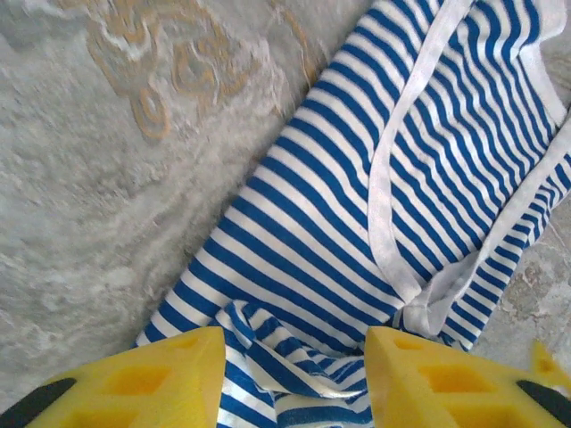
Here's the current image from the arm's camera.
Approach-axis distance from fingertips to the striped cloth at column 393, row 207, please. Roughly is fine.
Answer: 4in
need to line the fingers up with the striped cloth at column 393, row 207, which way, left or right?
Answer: right
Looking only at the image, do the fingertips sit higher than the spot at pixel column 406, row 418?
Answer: yes
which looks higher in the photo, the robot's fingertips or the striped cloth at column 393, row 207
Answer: the striped cloth at column 393, row 207
